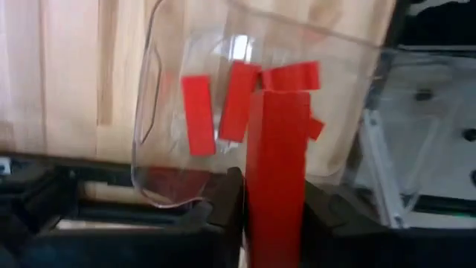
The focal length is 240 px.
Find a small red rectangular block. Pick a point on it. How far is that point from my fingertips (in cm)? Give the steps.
Where the fingertips would meet: at (262, 178), depth ≈ 11.0 cm
Small red rectangular block: at (294, 77), depth ≈ 26.9 cm
Ahead = object depth - fingertip depth = 26.9 - 11.0 = 15.9 cm
Right of the fingertips ≈ 5.1 cm
Down from the fingertips ≈ -8.4 cm
Straight-line distance = √(ahead² + right² + down²) = √(15.9² + 5.1² + (-8.4)²) = 18.7 cm
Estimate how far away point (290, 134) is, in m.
0.065
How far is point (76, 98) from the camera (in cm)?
26.8
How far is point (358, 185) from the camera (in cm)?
33.1
